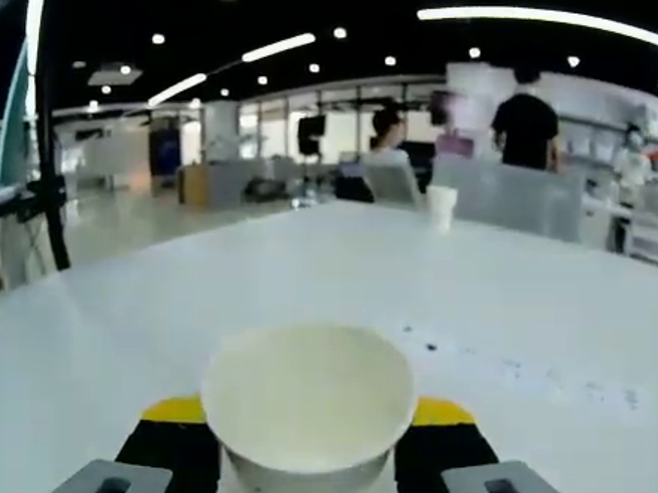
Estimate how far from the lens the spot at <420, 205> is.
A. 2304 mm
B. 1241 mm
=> A. 2304 mm
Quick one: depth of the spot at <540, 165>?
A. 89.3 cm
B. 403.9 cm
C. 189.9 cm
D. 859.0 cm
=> C. 189.9 cm
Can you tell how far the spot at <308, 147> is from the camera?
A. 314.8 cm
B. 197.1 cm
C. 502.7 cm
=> C. 502.7 cm
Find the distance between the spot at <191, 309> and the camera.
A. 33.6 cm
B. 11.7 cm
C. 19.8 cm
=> A. 33.6 cm
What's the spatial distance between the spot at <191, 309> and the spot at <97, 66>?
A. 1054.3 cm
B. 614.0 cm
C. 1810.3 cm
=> B. 614.0 cm
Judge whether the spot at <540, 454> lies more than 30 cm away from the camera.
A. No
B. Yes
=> A. No
